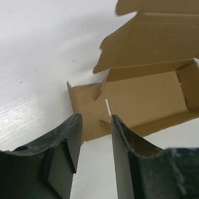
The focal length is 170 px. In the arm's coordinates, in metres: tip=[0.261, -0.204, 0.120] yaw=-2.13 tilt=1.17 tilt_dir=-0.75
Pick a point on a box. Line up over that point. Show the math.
Box: at (150, 94)
Going straight down, the gripper lands at: (67, 125)
Offset right in the picture ≈ 0.161 m
Offset up in the picture ≈ 0.068 m
Picture right, in the arm's axes = (cos(yaw), sin(yaw)) = (cos(-2.13), sin(-2.13)) = (-0.531, -0.848)
Picture up, in the arm's axes = (-sin(yaw), cos(yaw)) = (0.848, -0.531)
Move = offset right × picture right + offset up × picture up = 0.161 × (-0.531, -0.848) + 0.068 × (0.848, -0.531) = (-0.028, -0.173) m
New position = tip + move = (0.261, -0.204) + (-0.028, -0.173) = (0.233, -0.377) m
Distance to move = √((-0.028)² + (-0.173)²) = 0.175 m
Already lined up (within 0.02 m)? 0.175 ≥ 0.02, so no
